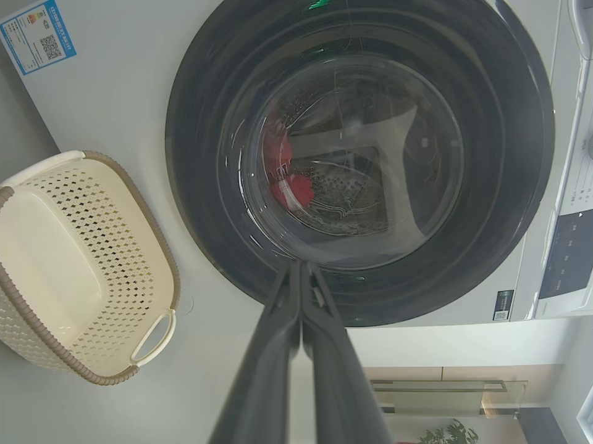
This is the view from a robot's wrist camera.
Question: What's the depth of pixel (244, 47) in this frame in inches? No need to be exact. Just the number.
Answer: 12

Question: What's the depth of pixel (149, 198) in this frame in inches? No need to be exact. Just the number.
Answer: 17

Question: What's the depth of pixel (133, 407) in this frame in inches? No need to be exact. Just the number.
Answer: 23

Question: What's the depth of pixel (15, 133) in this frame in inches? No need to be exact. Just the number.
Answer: 15

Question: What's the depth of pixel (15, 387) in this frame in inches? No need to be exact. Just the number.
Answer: 15

